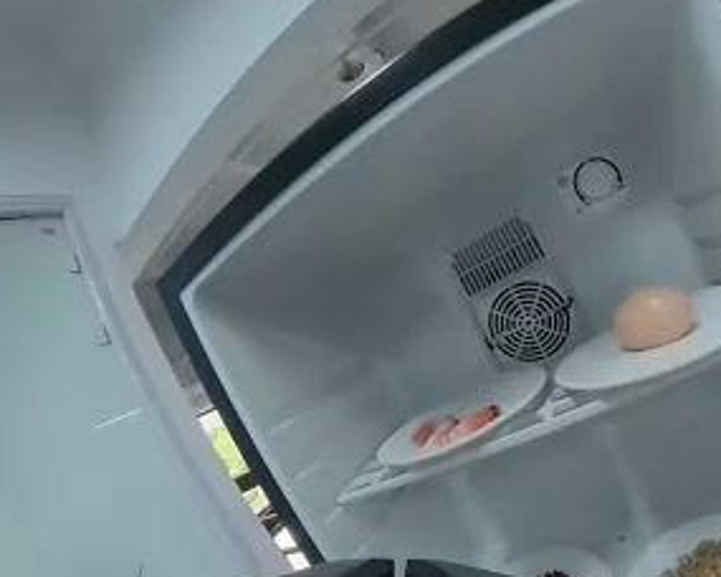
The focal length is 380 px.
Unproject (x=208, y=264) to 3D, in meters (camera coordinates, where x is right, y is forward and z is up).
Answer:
(-0.105, 0.264, 0.019)

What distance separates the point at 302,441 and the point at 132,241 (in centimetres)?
170.6

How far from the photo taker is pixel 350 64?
269.3 cm

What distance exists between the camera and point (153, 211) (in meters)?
1.567

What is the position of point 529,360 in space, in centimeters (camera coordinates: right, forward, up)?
(17.1, 35.6, -6.8)

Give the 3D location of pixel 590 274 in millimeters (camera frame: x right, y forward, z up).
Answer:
(220, 335, 21)

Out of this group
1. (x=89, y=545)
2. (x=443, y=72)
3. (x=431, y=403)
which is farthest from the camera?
(x=89, y=545)

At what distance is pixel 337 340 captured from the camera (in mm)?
397

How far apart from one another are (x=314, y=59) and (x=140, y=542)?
5.845 feet

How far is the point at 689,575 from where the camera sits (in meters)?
0.184

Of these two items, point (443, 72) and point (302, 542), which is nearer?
point (443, 72)

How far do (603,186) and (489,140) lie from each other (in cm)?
14.7

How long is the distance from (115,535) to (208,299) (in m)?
1.269

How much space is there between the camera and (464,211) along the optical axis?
0.386 m

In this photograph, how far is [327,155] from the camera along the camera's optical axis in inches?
8.63

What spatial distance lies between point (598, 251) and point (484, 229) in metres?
0.114

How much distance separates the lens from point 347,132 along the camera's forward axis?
0.696 ft

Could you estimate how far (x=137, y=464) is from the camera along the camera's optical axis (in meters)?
1.204

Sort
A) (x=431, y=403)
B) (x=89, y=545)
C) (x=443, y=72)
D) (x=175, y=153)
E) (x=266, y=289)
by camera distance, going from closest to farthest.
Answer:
(x=443, y=72), (x=266, y=289), (x=431, y=403), (x=89, y=545), (x=175, y=153)

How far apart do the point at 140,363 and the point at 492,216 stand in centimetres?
149.7

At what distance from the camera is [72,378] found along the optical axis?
4.004 feet

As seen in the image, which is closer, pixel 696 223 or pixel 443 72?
pixel 443 72

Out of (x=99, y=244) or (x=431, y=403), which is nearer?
(x=431, y=403)
